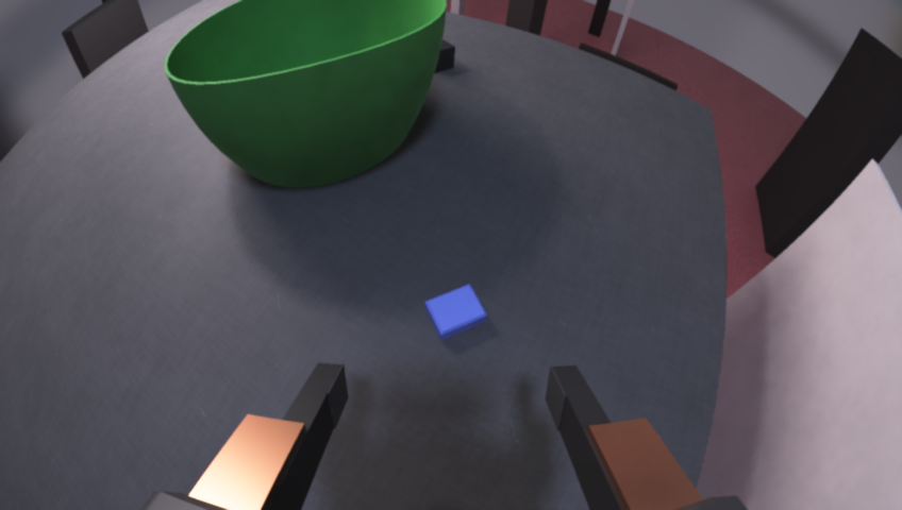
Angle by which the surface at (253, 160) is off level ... 74°
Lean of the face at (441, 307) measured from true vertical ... 90°
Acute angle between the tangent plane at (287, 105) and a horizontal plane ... 85°
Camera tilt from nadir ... 33°
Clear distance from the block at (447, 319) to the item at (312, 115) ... 12 centimeters
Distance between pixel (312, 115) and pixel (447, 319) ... 15 centimeters
